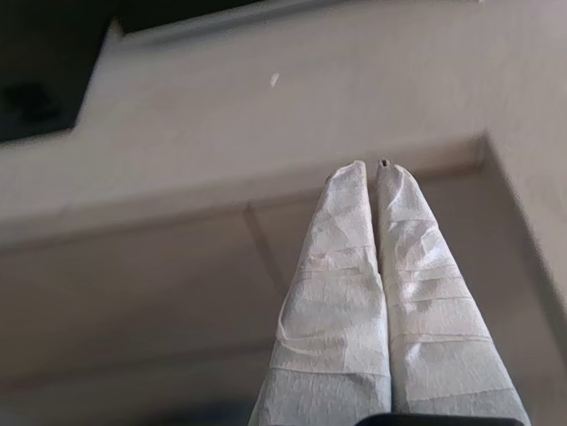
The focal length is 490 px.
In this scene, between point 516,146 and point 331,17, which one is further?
point 331,17

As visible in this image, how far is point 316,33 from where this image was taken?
535 millimetres

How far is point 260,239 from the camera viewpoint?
0.483 metres

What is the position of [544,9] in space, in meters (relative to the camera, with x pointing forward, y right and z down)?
(0.481, 0.269, -0.210)

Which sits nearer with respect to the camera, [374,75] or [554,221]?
[554,221]

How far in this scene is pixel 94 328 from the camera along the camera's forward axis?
0.593m

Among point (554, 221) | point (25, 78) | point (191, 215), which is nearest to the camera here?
point (554, 221)

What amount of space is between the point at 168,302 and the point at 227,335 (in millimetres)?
109

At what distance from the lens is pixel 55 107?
1.803ft

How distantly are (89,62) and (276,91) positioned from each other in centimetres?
24.9

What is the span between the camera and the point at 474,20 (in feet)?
1.618

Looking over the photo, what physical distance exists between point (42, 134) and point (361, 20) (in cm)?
36.2

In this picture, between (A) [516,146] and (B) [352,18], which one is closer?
(A) [516,146]

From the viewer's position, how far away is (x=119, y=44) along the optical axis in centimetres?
60.6

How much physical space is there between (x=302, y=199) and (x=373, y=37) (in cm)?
20.3

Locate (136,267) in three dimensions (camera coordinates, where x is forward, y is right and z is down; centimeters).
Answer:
(50.8, -14.7, 5.5)

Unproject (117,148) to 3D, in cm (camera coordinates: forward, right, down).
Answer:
(48.7, -16.0, -6.2)

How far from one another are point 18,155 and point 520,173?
0.479 meters

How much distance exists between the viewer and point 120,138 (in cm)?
49.6

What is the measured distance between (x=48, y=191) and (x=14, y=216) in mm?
35

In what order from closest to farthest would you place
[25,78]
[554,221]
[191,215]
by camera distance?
[554,221], [191,215], [25,78]

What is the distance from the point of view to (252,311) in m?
0.593

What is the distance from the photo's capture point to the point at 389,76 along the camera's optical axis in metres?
0.468
